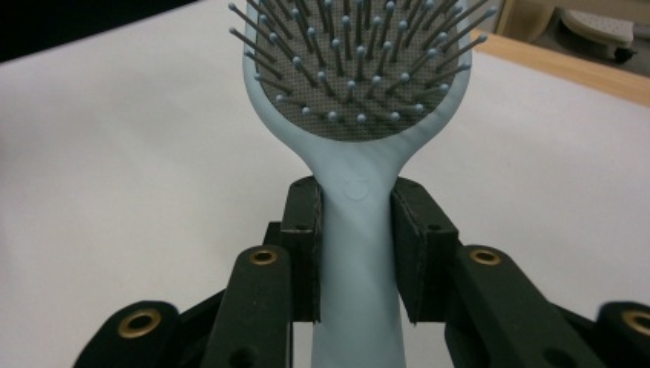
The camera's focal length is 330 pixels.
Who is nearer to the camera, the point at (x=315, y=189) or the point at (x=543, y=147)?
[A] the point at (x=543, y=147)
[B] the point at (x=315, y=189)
B
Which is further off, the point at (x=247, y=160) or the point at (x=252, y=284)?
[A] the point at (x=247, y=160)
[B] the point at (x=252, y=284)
A
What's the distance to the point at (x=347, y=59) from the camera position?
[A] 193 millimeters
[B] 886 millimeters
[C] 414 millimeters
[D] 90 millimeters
D
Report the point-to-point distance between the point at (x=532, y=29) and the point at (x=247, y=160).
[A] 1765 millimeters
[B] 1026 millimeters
A
